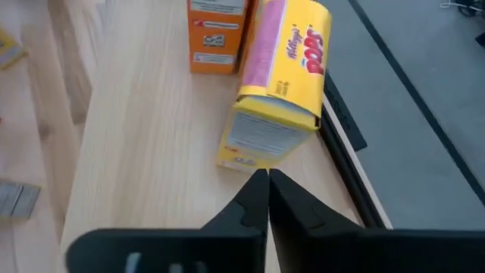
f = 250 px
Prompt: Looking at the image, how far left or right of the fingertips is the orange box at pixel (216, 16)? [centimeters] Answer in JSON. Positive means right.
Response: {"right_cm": -3.1}

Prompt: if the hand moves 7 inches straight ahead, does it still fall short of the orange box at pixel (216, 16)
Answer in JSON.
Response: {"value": false}

